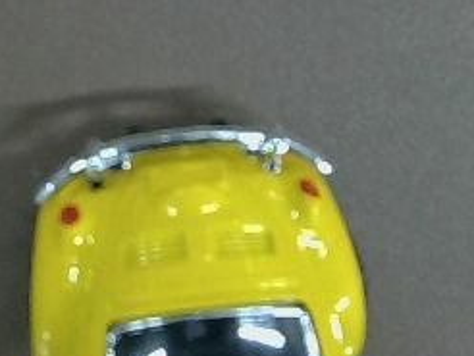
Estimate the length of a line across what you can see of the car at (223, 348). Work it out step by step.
Real span ~ 4.3 cm
Edges: (31, 351), (363, 346)
Apparent span = sqrt((363 - 31)**2 + (351 - 346)**2) = 332 px
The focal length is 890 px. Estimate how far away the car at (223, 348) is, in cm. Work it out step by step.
Depth = focal length * real span / apparent span = 890 * 4.3 / 332 = 11.5 cm
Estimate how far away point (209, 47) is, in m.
0.132
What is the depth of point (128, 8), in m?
0.129
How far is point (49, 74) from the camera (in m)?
0.131
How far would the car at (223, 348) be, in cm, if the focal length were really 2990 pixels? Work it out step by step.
Depth = focal length * real span / apparent span = 2990 * 4.3 / 332 = 38.7 cm
